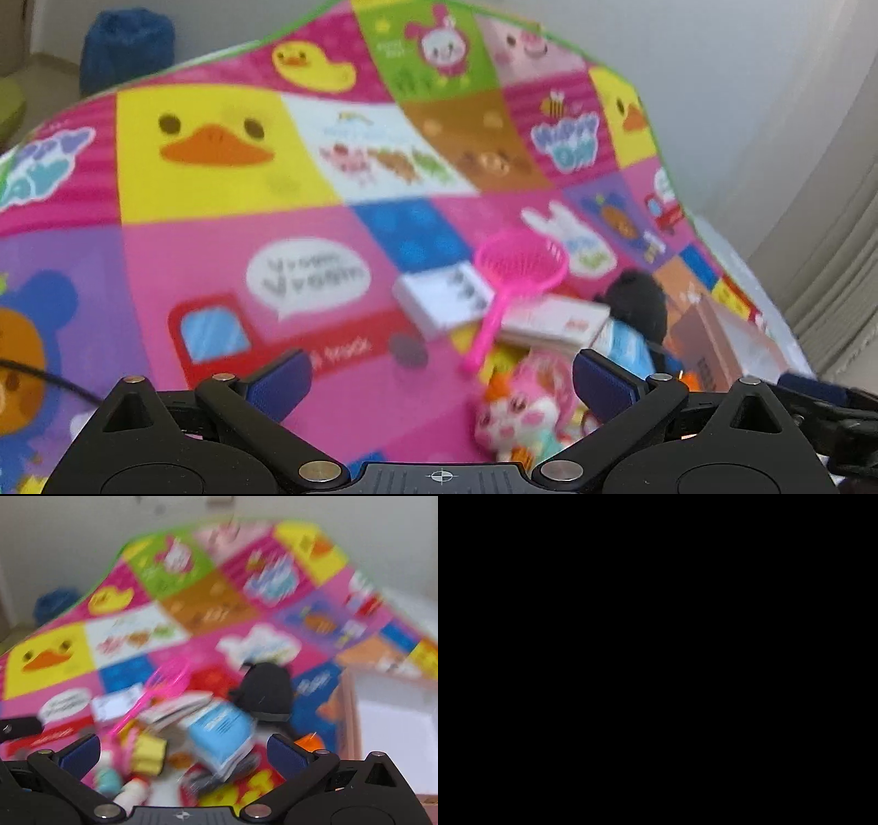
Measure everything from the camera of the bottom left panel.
The estimated width of the light blue packet at column 222, row 735 is 7.4 cm.
Comparing the yellow block-like toy at column 150, row 752 and the black plush toy at column 265, row 692, the more distant object is the black plush toy.
From the viewpoint of this photo, the cardboard box at column 351, row 718 is 24.2 cm away.
